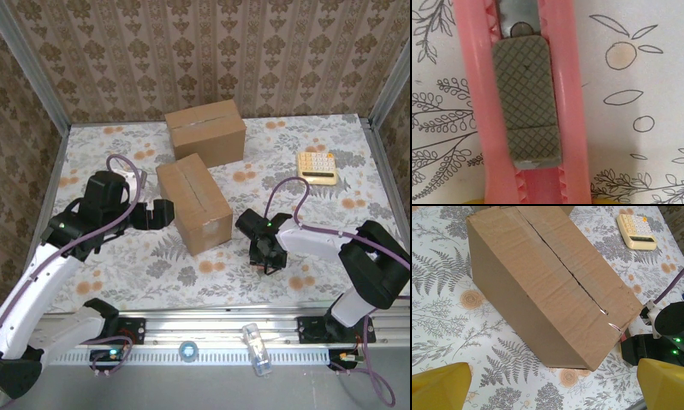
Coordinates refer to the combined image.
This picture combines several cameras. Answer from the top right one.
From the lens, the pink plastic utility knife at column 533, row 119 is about 6.6 centimeters away.
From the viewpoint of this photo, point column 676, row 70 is 7.8 centimeters away.
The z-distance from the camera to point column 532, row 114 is 6.5 centimeters.
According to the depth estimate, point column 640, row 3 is 7.1 centimeters from the camera.
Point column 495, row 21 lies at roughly 6.4 centimeters from the camera.
